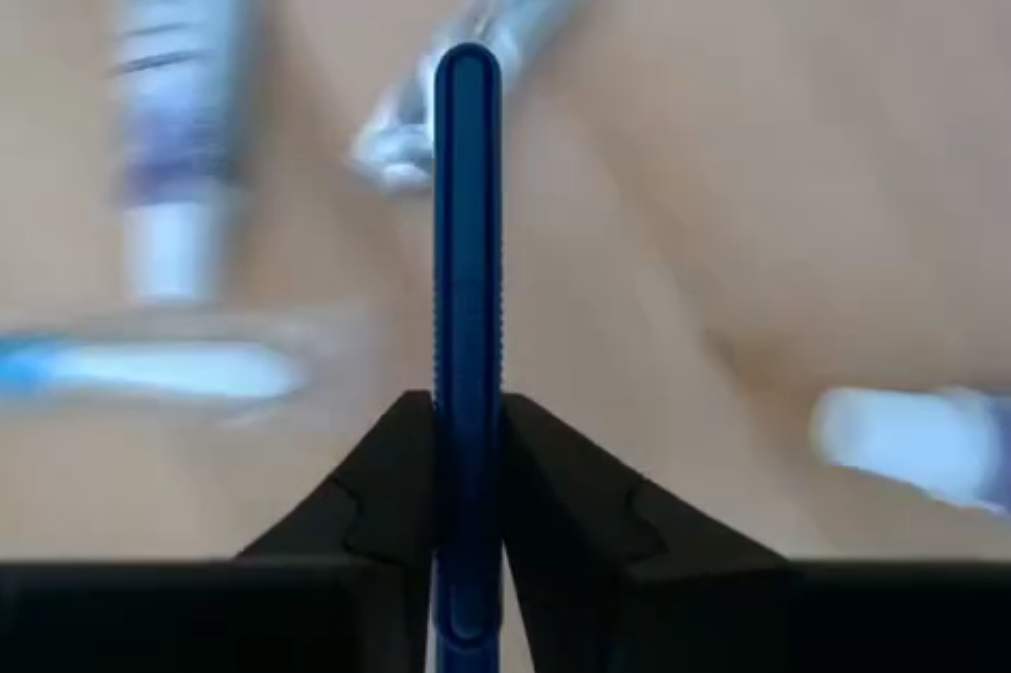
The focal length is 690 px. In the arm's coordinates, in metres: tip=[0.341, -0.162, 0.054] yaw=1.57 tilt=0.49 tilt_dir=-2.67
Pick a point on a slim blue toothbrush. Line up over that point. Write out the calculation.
Slim blue toothbrush: pixel (464, 240)
Going straight down, the gripper lands at: (467, 430)
Gap right in the image ≈ 0.002 m
Gap up in the image ≈ 0.027 m
Image right, in the arm's axes = (cos(yaw), sin(yaw)) = (cos(1.57), sin(1.57)) = (0.001, 1.000)
Image up, in the arm's axes = (-sin(yaw), cos(yaw)) = (-1.000, 0.001)
Move = gap right · image right + gap up · image up = 0.002 · (0.001, 1.000) + 0.027 · (-1.000, 0.001) = (-0.027, 0.002) m
New position = tip + move = (0.341, -0.162) + (-0.027, 0.002) = (0.314, -0.160) m
Length of the move = √((-0.027)² + 0.002²) = 0.027 m
Lined up already (within 0.02 m)? 0.027 ≥ 0.02, so no
